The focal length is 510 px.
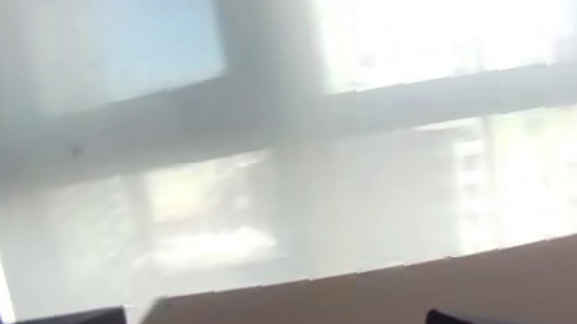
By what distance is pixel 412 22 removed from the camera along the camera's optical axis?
2.121 feet

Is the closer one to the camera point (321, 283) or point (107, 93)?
point (321, 283)

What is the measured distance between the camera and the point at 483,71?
64.7cm

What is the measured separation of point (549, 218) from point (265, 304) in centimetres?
42.7

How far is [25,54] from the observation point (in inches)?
27.76

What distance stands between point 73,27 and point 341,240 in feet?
1.636

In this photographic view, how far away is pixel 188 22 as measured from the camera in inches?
26.55

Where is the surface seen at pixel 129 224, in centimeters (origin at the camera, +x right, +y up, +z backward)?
(-23.8, -9.1, -73.4)

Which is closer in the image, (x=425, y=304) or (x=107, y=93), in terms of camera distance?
(x=425, y=304)

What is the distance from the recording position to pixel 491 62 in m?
0.643

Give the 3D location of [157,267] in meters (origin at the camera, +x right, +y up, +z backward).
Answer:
(-0.197, -0.157, -0.741)

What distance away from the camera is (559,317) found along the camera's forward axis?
0.384 m

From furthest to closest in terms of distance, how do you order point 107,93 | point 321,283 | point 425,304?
point 107,93 → point 321,283 → point 425,304

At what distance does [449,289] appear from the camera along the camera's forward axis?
1.610ft

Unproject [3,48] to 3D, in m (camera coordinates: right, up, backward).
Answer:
(-0.449, 0.188, -0.708)

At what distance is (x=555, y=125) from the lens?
0.646 metres

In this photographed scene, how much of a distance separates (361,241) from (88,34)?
0.494 m

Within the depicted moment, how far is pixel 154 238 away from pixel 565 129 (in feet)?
2.026

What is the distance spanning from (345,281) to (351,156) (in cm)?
18.8

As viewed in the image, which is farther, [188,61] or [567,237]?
[188,61]

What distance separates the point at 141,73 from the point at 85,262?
0.314 m

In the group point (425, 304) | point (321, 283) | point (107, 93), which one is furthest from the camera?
point (107, 93)

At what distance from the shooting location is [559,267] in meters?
0.474
